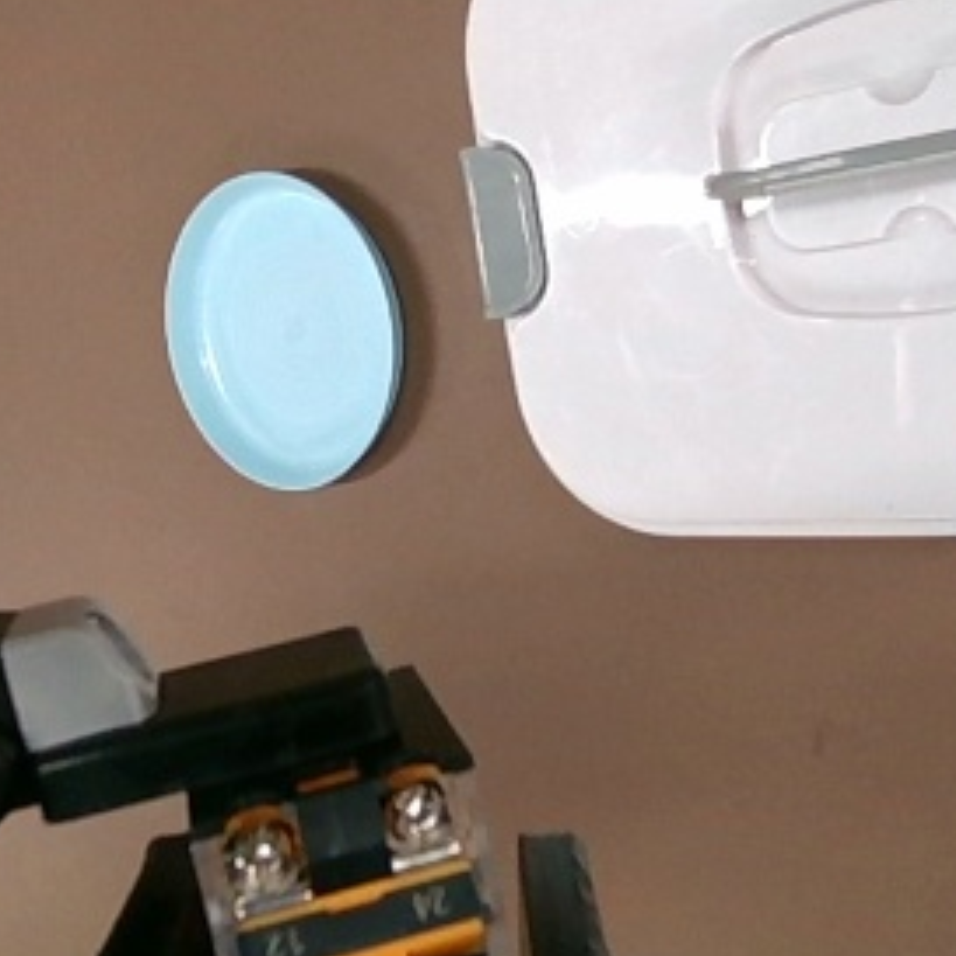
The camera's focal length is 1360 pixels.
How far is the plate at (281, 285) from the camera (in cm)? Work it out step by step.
Actual size: about 18.3 cm
Opposite edges: (283, 173), (283, 488)
Apparent size = 488 - 173 = 315 px
Depth = focal length * actual size / apparent size = 1360 * 18.3 / 315 = 79.0 cm
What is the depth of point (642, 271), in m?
0.474
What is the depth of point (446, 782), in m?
0.132
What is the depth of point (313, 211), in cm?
74.8
